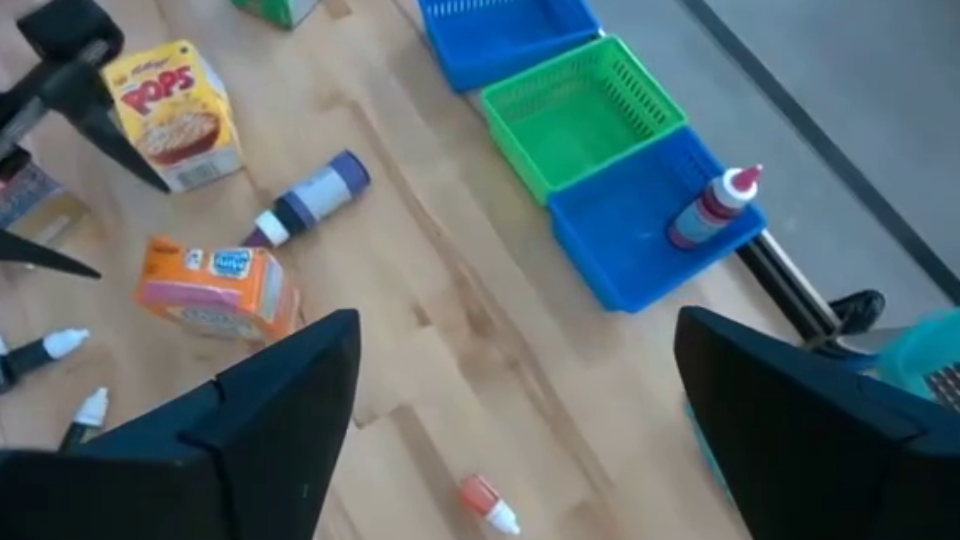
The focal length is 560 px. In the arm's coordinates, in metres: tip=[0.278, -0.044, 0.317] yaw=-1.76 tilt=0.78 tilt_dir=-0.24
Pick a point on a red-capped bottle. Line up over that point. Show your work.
Red-capped bottle: at (729, 192)
Spot straight below the gripper: (468, 450)
Error right in the picture: about 0.188 m
Error up in the picture: about 0.177 m
Picture right, in the arm's axes = (cos(yaw), sin(yaw)) = (cos(-1.76), sin(-1.76)) = (-0.188, -0.982)
Picture up, in the arm's axes = (-sin(yaw), cos(yaw)) = (0.982, -0.188)
Move = error right * picture right + error up * picture up = 0.188 * (-0.188, -0.982) + 0.177 * (0.982, -0.188) = (0.138, -0.218) m
Target = tip + move = (0.278, -0.044) + (0.138, -0.218) = (0.416, -0.262) m
Distance to move = sqrt(0.138^2 + (-0.218)^2) = 0.258 m
Lined up before the move (within 0.02 m)? 0.258 >= 0.02, so no
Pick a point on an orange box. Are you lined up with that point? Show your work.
Orange box: at (223, 291)
Spot straight below the gripper: (468, 450)
Error right in the picture: about -0.145 m
Error up in the picture: about 0.074 m
Picture right, in the arm's axes = (cos(yaw), sin(yaw)) = (cos(-1.76), sin(-1.76)) = (-0.188, -0.982)
Picture up, in the arm's axes = (-sin(yaw), cos(yaw)) = (0.982, -0.188)
Move = error right * picture right + error up * picture up = -0.145 * (-0.188, -0.982) + 0.074 * (0.982, -0.188) = (0.100, 0.128) m
Target = tip + move = (0.278, -0.044) + (0.100, 0.128) = (0.378, 0.084) m
Distance to move = sqrt(0.100^2 + 0.128^2) = 0.162 m
Lined up (within 0.02 m)? 0.162 >= 0.02, so no
